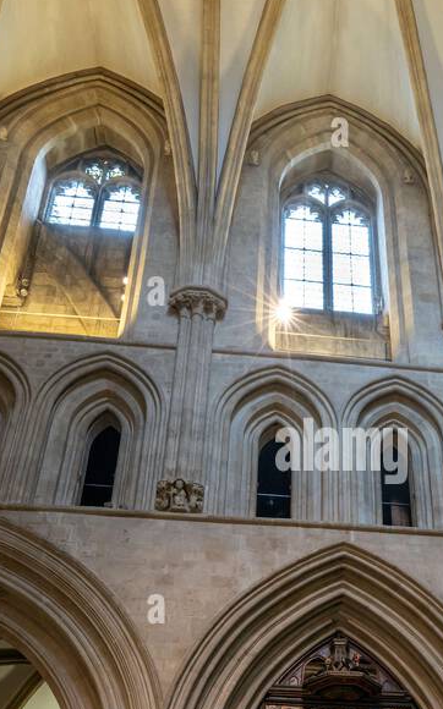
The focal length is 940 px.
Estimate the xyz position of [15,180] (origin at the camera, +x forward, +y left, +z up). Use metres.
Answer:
(16.16, 3.20, 2.67)

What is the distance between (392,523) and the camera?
39.5ft

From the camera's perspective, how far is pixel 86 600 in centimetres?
1029

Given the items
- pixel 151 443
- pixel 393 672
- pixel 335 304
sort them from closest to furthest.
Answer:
1. pixel 393 672
2. pixel 151 443
3. pixel 335 304

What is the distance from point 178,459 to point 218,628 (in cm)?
244

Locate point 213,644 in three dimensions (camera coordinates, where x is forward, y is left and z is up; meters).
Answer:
(10.00, 0.10, -3.16)

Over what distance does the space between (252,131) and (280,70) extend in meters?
1.20

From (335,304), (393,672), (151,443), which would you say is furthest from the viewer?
(335,304)

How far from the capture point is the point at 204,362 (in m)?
13.0

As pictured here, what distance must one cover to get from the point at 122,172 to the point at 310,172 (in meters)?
3.27

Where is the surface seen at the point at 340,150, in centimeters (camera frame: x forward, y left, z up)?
(1725, -215, 353)

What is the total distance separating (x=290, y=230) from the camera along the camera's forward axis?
16.3m

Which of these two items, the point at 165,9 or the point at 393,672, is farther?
the point at 165,9

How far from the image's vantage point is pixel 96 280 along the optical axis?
620 inches

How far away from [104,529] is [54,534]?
1.85 feet

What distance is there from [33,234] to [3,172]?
3.30ft

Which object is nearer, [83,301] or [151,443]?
[151,443]

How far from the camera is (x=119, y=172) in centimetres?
1745

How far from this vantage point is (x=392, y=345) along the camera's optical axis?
14195mm

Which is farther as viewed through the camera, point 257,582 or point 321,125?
point 321,125

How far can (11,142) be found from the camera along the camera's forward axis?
16601mm

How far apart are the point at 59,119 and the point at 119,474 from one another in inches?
301

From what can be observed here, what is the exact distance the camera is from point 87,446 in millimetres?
12624
